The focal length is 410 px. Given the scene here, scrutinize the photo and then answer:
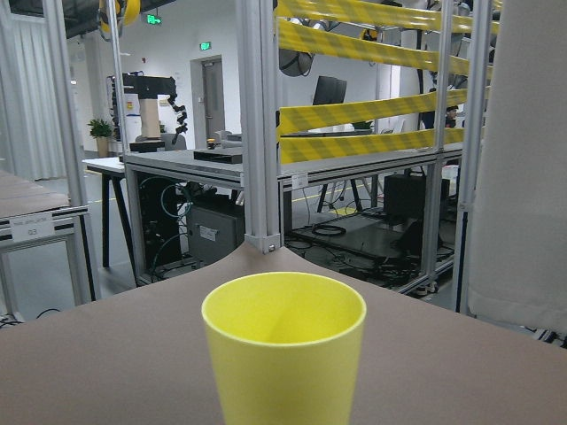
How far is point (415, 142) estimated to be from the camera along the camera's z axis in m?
2.019

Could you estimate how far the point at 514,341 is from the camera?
0.324 m

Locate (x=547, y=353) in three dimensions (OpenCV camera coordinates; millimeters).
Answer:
(197, 104, 306)

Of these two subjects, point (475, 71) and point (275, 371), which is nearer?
point (275, 371)

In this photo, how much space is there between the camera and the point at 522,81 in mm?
670

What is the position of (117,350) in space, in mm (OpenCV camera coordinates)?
(-131, 108, 325)

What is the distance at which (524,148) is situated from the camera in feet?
2.288

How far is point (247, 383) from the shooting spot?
17.0 cm

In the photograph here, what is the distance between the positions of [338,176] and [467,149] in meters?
0.692

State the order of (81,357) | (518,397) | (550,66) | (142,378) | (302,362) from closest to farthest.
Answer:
(302,362)
(518,397)
(142,378)
(81,357)
(550,66)

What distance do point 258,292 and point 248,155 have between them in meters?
0.290

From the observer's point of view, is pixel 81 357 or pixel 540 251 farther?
pixel 540 251

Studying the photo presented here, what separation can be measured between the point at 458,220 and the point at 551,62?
1.293ft

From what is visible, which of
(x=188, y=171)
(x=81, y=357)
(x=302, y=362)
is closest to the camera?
(x=302, y=362)

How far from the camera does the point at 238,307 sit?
8.85 inches

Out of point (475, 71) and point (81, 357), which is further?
point (475, 71)

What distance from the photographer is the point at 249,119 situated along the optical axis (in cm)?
48.4

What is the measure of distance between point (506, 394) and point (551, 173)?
1.803ft

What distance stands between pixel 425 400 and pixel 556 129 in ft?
1.918

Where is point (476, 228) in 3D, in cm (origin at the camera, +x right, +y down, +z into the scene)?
(39.5, 3.0, 84.4)

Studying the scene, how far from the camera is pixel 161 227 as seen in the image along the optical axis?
2496 mm

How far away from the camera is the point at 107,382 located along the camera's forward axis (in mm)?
288

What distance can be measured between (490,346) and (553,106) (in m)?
0.509
